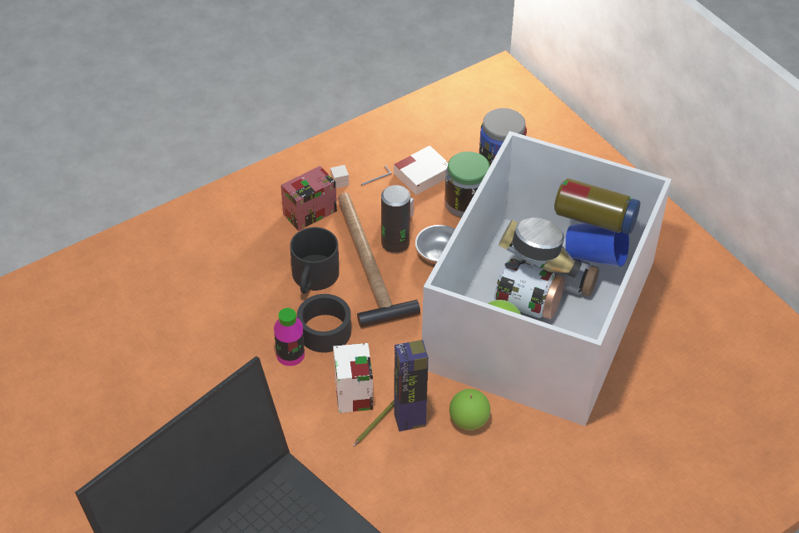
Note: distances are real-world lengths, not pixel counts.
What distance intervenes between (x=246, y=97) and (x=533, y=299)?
1888 millimetres

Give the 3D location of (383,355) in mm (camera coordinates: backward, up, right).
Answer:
(-2427, -155, -28)

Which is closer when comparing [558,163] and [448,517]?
[448,517]

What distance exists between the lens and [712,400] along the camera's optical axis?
7.766 ft

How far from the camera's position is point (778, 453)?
229.8 cm

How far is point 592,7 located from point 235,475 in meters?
1.145

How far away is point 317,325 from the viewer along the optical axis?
2.470m

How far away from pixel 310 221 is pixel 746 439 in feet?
2.922

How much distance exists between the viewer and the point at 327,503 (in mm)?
2214

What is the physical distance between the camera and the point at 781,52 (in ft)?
13.944

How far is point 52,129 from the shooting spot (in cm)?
399.8

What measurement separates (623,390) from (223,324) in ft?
2.339

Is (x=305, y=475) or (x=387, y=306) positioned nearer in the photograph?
(x=305, y=475)

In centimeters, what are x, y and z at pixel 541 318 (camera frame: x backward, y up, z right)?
(-248.0, -9.3, 25.4)

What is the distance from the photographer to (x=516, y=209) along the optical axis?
2610 mm

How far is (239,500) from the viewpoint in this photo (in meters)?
2.217

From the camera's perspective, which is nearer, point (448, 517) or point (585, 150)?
point (448, 517)
